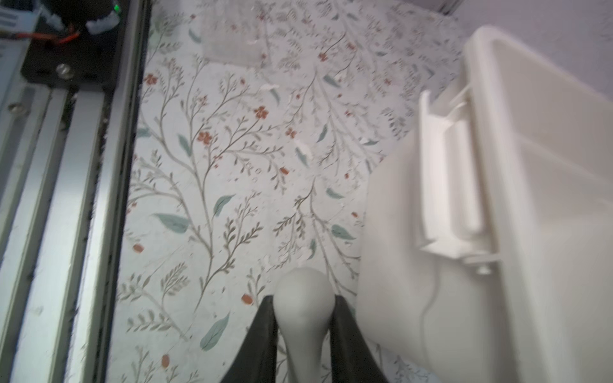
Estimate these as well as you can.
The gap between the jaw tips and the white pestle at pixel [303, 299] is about 1.7 cm.
